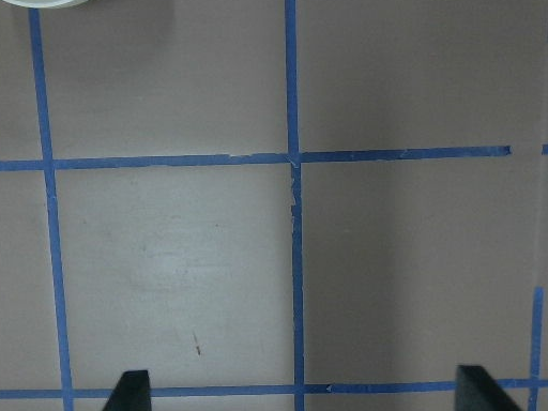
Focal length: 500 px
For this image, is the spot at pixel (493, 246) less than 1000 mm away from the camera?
yes

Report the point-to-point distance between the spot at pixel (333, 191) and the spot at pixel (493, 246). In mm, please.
168

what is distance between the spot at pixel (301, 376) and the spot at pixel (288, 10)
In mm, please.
362

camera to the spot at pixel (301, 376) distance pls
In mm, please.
515

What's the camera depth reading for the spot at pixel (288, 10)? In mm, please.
460

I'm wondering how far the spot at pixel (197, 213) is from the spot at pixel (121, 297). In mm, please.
117

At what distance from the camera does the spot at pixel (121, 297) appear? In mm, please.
500

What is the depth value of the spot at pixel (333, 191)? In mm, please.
486

